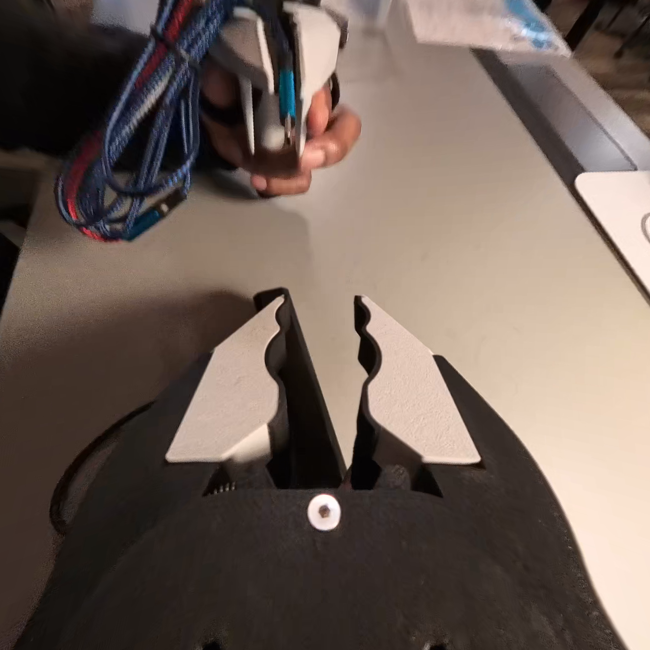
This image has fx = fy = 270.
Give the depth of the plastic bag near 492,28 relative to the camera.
48.9 cm

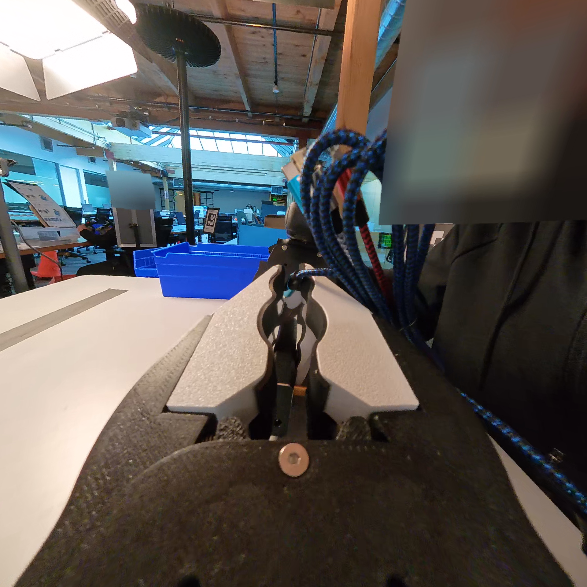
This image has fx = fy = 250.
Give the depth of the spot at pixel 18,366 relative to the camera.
29.3 cm

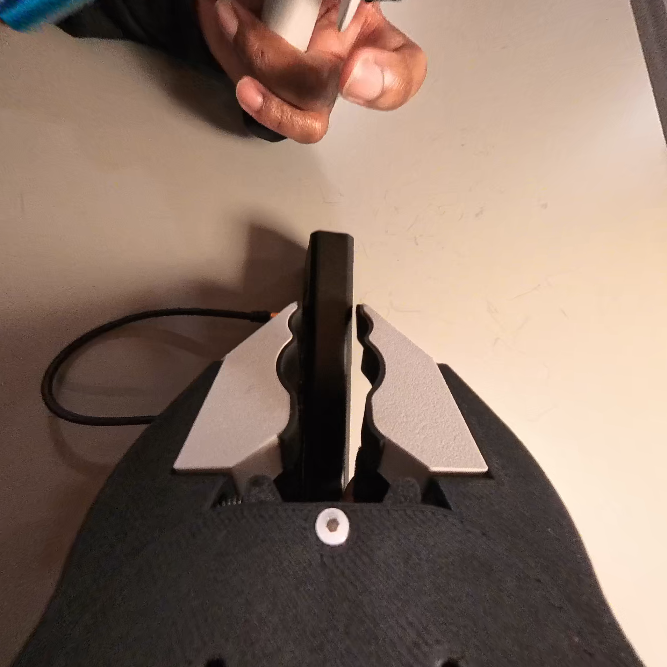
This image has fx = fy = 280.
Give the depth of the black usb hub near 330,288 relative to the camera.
13.8 cm

